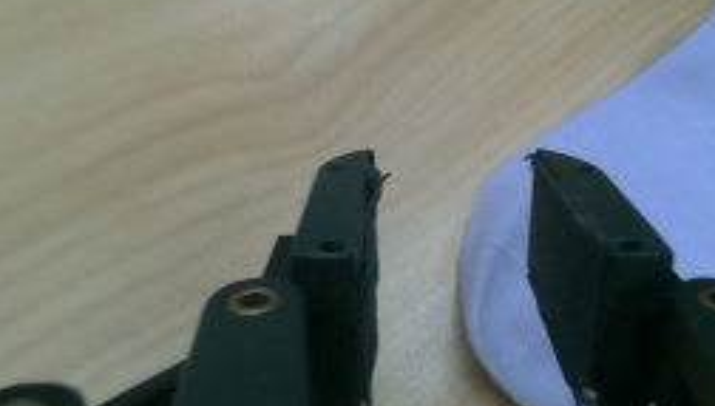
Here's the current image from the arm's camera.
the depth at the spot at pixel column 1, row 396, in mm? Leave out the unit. 64
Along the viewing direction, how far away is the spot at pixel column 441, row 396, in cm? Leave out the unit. 13.7
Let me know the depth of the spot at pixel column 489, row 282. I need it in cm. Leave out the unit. 14.7
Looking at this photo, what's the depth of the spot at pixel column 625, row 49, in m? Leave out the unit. 0.187
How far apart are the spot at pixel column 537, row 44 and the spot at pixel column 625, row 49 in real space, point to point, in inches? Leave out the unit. 1.1
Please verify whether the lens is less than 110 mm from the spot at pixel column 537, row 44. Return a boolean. false
